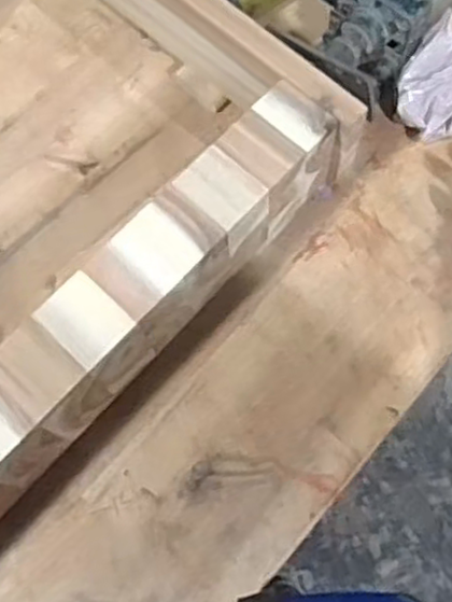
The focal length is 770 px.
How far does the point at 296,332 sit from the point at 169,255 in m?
0.136

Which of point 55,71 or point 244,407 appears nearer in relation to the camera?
point 244,407

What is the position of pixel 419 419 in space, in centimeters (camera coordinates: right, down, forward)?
(34.1, 20.6, 136.3)

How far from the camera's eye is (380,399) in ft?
1.824

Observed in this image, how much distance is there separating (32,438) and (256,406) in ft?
0.529

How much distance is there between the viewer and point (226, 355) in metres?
0.569

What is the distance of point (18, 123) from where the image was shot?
632mm

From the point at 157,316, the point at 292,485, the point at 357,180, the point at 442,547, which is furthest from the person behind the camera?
the point at 442,547

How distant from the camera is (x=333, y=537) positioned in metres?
1.315

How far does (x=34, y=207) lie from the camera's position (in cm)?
60.6

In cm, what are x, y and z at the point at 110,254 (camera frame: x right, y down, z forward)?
(-7.1, -2.9, 48.1)

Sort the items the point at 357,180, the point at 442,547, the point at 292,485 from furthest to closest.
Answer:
the point at 442,547, the point at 357,180, the point at 292,485

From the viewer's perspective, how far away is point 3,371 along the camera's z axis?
46.7 centimetres

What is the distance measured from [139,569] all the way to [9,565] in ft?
0.277

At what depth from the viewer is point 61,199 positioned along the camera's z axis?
608 millimetres

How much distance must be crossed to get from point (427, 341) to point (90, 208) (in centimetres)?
27.9

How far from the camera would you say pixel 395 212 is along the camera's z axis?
23.50 inches

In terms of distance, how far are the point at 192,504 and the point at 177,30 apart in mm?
354

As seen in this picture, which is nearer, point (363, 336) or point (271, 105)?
point (271, 105)

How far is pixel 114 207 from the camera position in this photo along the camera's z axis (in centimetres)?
60.8

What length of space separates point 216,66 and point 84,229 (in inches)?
6.48

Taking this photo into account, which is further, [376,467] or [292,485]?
[376,467]

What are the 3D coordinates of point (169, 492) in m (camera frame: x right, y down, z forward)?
(-0.037, 0.128, 0.546)
